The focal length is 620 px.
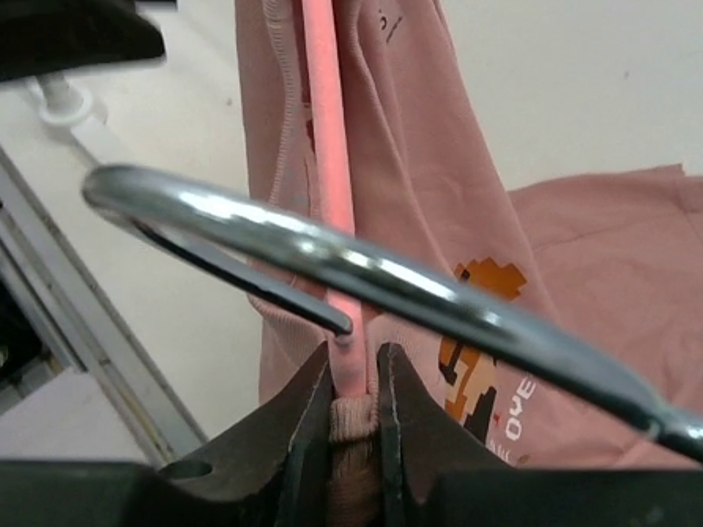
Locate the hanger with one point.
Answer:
(325, 104)

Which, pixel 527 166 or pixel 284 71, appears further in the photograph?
pixel 527 166

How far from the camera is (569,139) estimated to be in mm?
583

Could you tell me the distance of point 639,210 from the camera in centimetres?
53.1

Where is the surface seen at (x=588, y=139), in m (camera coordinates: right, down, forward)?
(0.227, -0.118, 0.581)

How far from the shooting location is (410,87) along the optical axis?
0.701 feet

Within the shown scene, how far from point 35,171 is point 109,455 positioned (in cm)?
31.5

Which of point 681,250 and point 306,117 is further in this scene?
point 681,250

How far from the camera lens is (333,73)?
0.131 metres

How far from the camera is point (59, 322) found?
1.810ft

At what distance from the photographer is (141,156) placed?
62.9 cm

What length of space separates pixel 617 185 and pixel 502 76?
172mm

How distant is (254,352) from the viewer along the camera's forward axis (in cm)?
50.8

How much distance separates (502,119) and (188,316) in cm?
35.0

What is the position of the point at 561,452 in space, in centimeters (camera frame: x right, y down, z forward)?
(13.4, 12.0, 37.9)

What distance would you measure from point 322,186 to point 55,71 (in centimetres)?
15.9

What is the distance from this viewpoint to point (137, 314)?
1.766 ft
